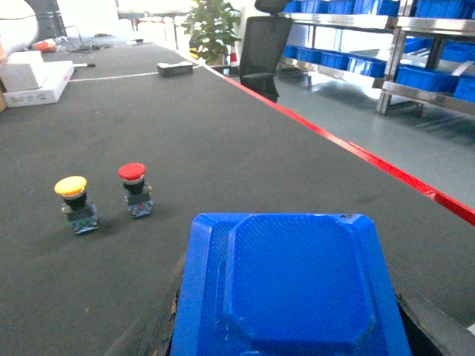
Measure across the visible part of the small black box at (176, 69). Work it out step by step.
Real size ≈ 14.8 cm
Edge pixels: (158, 71), (192, 68)
Size in pixels = √((192 - 158)² + (71 - 68)²) = 34 px
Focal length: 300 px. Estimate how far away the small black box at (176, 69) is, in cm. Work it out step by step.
Depth = focal length × real size / size in pixels = 300 × 14.8 / 34 = 130.6 cm
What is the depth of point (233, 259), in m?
0.07
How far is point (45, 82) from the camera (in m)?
1.02
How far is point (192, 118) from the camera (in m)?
0.86
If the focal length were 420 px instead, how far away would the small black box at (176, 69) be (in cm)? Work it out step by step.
Depth = focal length × real size / size in pixels = 420 × 14.8 / 34 = 182.8 cm
